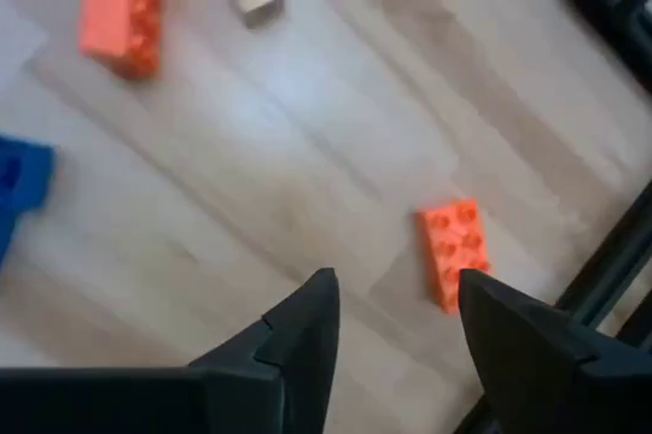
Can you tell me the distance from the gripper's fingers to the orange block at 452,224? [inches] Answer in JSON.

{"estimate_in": 4.9}

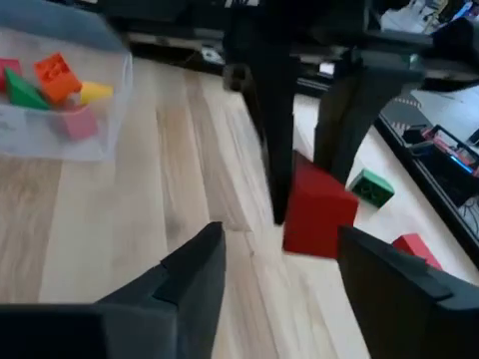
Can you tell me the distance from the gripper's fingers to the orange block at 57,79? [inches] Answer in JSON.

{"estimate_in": 12.4}

